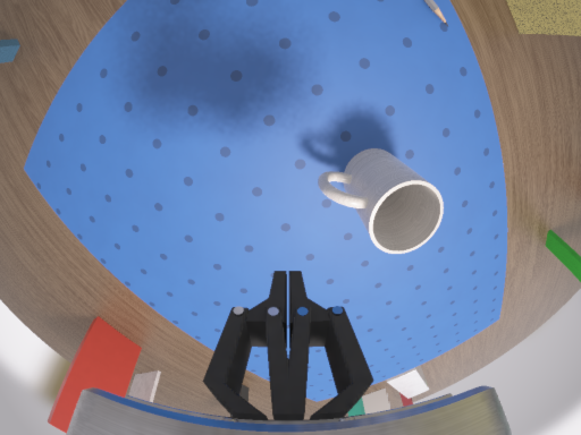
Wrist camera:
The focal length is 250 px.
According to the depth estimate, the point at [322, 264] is 323 mm from the camera.
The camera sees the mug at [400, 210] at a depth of 244 mm.
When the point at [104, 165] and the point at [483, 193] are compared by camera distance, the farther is the point at [483, 193].
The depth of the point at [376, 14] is 174 mm.
